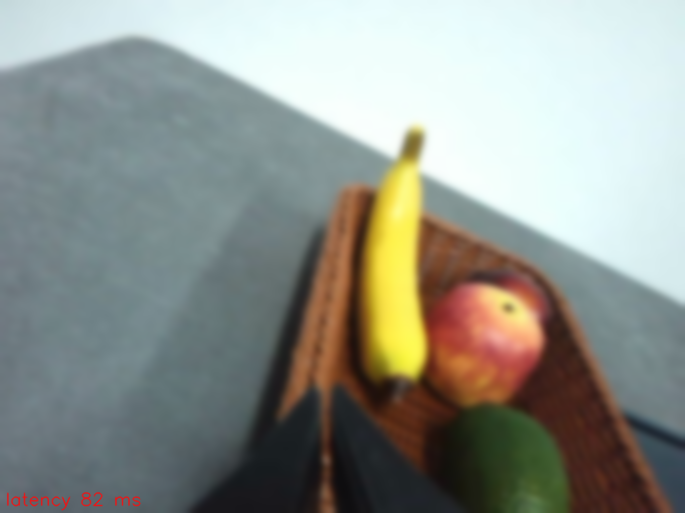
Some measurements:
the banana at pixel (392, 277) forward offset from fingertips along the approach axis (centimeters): 20
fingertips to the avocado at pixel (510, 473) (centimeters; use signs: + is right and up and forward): (8, -9, 8)
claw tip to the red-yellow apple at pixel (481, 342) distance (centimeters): 19
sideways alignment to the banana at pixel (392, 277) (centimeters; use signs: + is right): 4
